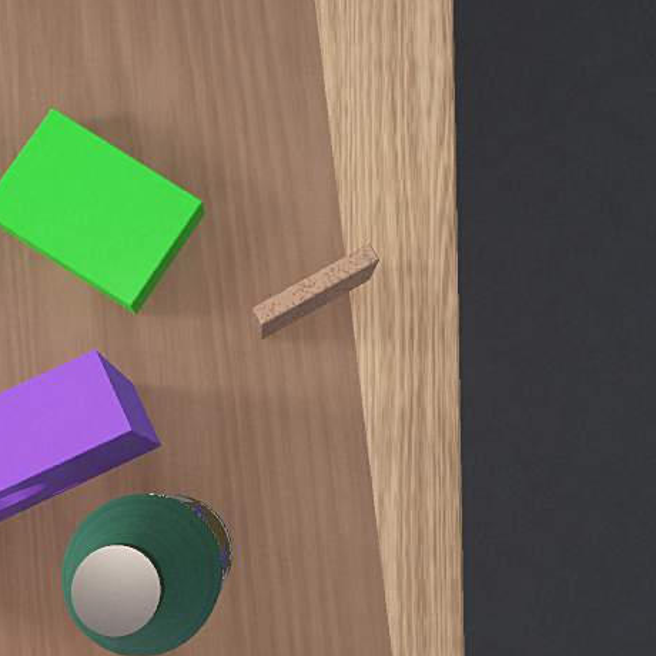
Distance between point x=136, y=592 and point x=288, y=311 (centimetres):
21.5
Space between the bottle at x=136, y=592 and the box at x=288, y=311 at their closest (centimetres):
10.0
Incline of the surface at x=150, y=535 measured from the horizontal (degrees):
64
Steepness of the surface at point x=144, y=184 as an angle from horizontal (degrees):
0
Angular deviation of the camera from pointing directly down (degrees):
12
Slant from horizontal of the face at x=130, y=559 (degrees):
0
